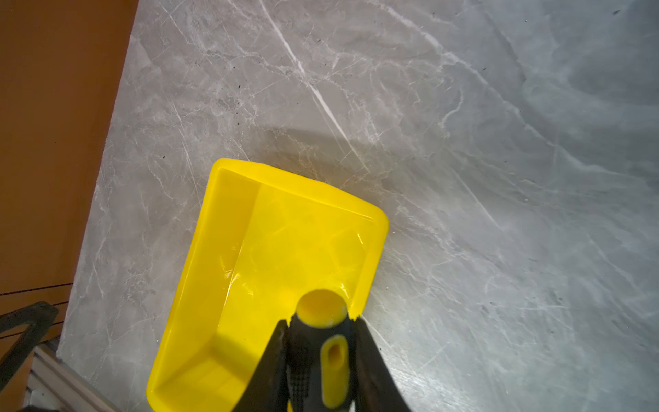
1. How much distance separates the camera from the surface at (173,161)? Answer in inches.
14.2 inches
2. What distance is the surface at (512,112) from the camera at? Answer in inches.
8.3 inches
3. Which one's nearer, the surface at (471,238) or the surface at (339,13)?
The surface at (471,238)
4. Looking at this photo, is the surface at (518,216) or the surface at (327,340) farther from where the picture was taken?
The surface at (518,216)
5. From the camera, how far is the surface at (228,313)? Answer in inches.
11.4 inches
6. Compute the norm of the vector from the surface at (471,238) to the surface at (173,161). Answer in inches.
16.0 inches
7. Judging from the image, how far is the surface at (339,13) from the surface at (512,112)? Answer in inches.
8.7 inches
